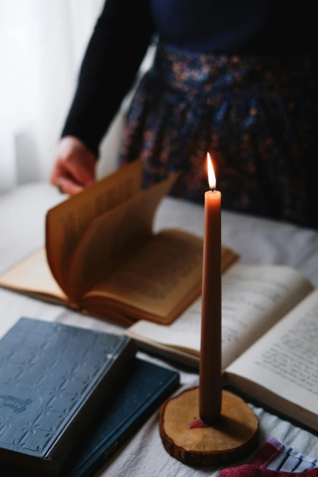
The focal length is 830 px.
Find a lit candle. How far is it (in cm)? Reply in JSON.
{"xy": [210, 308], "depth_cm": 80.0}
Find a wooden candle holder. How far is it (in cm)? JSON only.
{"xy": [208, 438], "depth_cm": 83.4}
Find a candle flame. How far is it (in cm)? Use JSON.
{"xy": [211, 173], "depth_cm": 77.9}
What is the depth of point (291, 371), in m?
0.918
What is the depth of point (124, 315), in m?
1.060
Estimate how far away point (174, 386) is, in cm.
93.2
